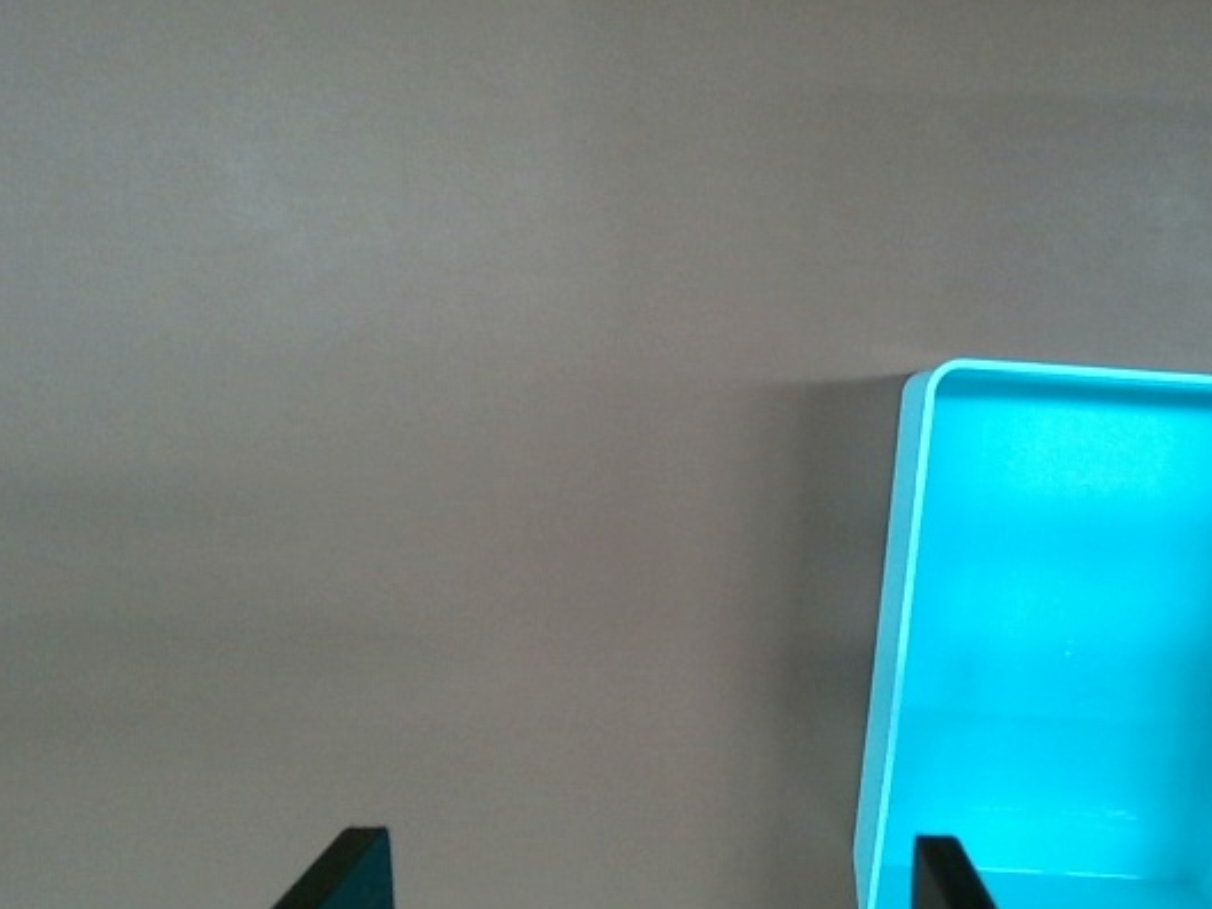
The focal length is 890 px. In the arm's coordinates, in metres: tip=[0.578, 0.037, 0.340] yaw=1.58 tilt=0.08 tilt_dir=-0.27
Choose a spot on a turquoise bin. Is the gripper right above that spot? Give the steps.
Turquoise bin: pixel (1160, 577)
Where the gripper would land: (706, 519)
Offset right in the image ≈ 0.260 m
Offset up in the image ≈ -0.035 m
Image right, in the arm's axes = (cos(yaw), sin(yaw)) = (cos(1.58), sin(1.58)) = (-0.009, 1.000)
Image up, in the arm's axes = (-sin(yaw), cos(yaw)) = (-1.000, -0.009)
Move = offset right × image right + offset up × image up = 0.260 × (-0.009, 1.000) + (-0.035) × (-1.000, -0.009) = (0.033, 0.260) m
New position = tip + move = (0.578, 0.037) + (0.033, 0.260) = (0.611, 0.297) m
Distance to move = √(0.033² + 0.260²) = 0.262 m
Lined up (within 0.02 m)? 0.262 ≥ 0.02, so no
